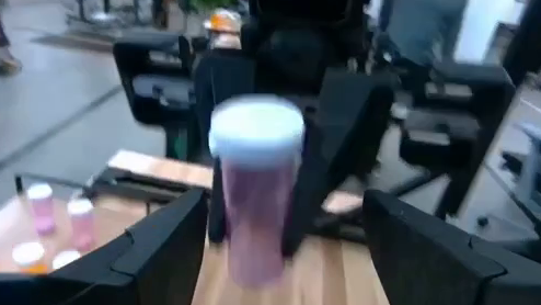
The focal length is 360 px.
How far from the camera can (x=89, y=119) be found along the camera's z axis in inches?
110.76

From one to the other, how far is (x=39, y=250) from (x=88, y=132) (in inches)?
101.14

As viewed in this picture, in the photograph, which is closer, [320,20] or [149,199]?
[320,20]

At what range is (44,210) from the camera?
449 mm

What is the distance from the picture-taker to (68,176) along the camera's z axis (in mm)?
2153

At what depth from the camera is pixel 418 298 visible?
0.079 m

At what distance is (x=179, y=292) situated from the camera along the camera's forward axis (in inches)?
3.08

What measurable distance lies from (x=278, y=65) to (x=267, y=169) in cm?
9.6

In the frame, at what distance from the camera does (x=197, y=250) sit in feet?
0.305

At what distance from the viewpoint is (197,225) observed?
9.2cm

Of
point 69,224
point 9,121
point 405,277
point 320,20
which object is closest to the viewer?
point 405,277

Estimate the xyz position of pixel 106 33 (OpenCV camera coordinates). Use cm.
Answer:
(-237.8, -172.7, 501.4)

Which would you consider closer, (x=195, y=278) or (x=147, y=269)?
(x=147, y=269)

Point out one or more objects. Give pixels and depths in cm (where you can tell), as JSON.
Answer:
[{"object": "bottle", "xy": [257, 196], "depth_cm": 10.7}, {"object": "person", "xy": [433, 10]}]

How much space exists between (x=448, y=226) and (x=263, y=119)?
5.5cm

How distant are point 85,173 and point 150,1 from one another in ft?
12.761

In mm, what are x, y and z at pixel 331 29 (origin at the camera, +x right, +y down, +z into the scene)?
(32, -65, 185)

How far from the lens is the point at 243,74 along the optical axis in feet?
0.580
